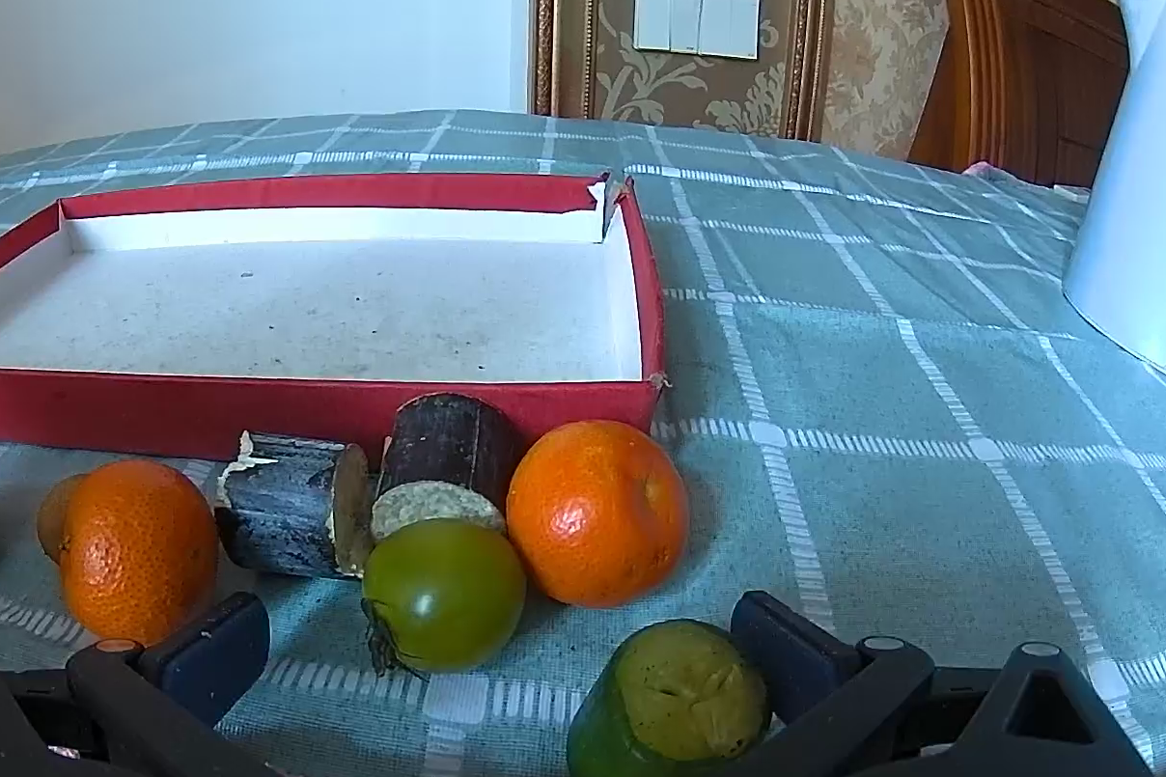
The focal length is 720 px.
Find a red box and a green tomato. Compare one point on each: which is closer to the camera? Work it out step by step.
Red box: at (179, 317), depth ~ 28.7 cm
Green tomato: at (441, 583), depth ~ 13.8 cm
Compare the depths: 13.8 < 28.7
Closer to the camera: green tomato
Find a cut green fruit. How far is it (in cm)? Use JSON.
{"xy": [678, 701], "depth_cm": 11.5}
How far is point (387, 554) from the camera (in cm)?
14.3
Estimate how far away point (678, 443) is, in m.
0.221
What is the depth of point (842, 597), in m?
0.169
